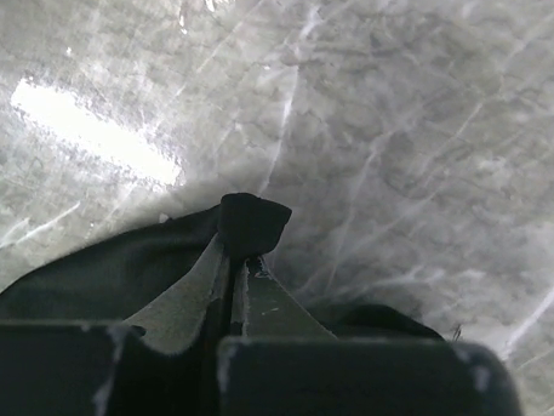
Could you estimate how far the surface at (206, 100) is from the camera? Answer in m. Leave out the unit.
0.161
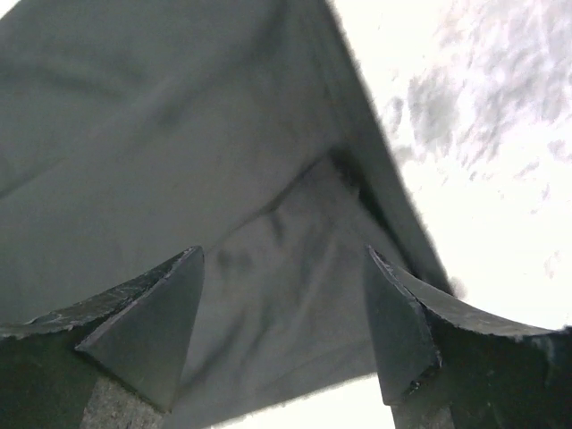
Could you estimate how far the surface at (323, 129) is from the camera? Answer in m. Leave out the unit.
0.193
